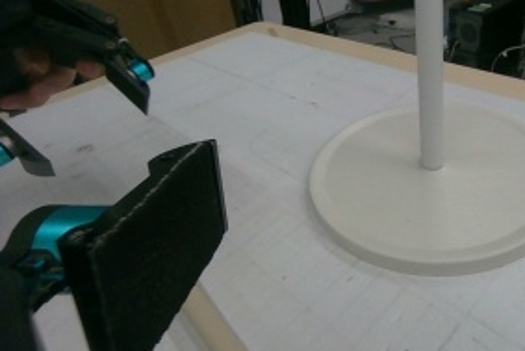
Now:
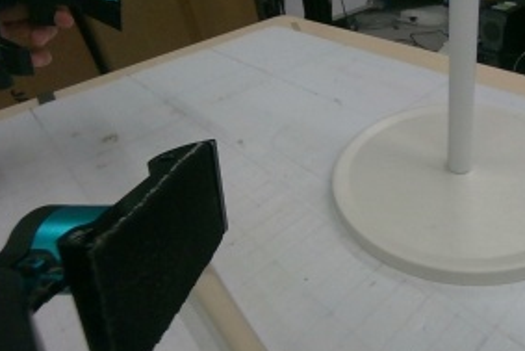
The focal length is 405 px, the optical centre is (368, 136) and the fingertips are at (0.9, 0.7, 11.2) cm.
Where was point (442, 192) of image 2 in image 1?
[416, 188]
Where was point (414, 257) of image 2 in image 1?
[389, 251]
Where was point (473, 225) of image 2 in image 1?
[446, 218]
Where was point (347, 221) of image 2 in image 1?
[324, 220]
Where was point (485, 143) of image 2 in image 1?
[457, 140]
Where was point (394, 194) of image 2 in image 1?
[369, 191]
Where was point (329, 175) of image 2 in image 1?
[306, 176]
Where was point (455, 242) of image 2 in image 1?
[429, 235]
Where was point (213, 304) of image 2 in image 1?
[192, 306]
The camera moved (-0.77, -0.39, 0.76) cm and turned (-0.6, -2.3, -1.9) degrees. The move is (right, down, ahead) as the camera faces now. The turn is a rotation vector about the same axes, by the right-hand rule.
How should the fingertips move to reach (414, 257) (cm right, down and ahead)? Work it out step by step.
Same point in image 1: (389, 251)
Lens distortion: small
Corrected for the turn = (389, 251) rotated by (0.6, 2.3, 1.9) degrees = (401, 248)
Disparity in x = 401 - 414 = -13 px
Pixels from centre = 401 - 368 = 33 px
Depth = (focal length * move right - pixels from centre * move ahead) / disparity = (405 * (-0.77) - 33 * 0.76) / (-13) = (-311.85 - 25.08) / (-13) = -336.93 / (-13) = 25.9 cm
Right of the camera = (x - centre x) * depth / focal length = (414 - 368) * 25.9 / 405 = 2.9 cm
Down from the camera = (y - centre y) * depth / focal length = (257 - 136) * 25.9 / 405 = 7.7 cm
From the fingertips = (right, down, depth) - fingertips = (2.9, 7.7, 25.9) - (0.9, 0.7, 11.2) = (2.0, 7.0, 14.7) cm
Would closing now pinch that exact spot? no
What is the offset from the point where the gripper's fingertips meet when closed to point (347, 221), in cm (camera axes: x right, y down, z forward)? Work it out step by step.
Same point in image 1: (324, 220)
Lens distortion: small
Corrected for the turn = (324, 220) rotated by (0.6, 2.3, 1.9) degrees = (338, 214)
Disparity in x = 338 - 347 = -9 px, too small to triangulate
Estimated depth ≈ 28.9 cm
Right of the camera = (x - centre x) * depth / focal length = (347 - 368) * 28.9 / 405 = -1.5 cm
Down from the camera = (y - centre y) * depth / focal length = (221 - 136) * 28.9 / 405 = 6.1 cm
From the fingertips = (right, down, depth) - fingertips = (-1.5, 6.1, 28.9) - (0.9, 0.7, 11.2) = (-2.4, 5.4, 17.7) cm
Would closing now pinch that exact spot? no
